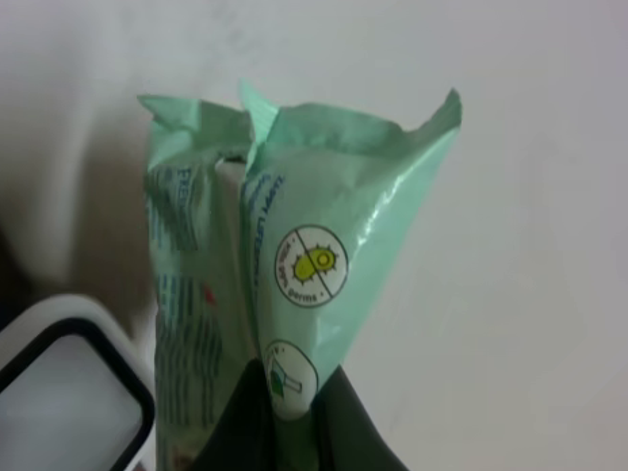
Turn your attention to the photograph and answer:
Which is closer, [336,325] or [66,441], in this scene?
[336,325]

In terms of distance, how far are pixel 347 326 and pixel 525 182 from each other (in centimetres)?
11.5

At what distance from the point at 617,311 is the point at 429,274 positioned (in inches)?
3.01

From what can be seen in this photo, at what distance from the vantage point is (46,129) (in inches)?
7.10

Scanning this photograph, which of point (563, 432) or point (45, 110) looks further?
point (563, 432)

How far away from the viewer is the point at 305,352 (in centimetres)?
7.9

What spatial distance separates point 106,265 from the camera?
212mm

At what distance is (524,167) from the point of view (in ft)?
0.53

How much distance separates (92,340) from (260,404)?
112 millimetres

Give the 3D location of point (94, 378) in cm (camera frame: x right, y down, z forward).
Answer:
(-8.2, 5.3, 15.8)

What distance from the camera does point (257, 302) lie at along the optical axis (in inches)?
3.36

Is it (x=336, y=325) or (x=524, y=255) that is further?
(x=524, y=255)

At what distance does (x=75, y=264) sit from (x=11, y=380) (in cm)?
9.3

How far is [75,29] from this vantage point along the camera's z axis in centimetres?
15.8

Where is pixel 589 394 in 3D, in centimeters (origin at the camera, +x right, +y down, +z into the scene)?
(12.4, 7.2, 20.6)

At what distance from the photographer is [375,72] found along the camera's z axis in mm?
150

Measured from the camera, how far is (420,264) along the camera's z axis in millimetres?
185

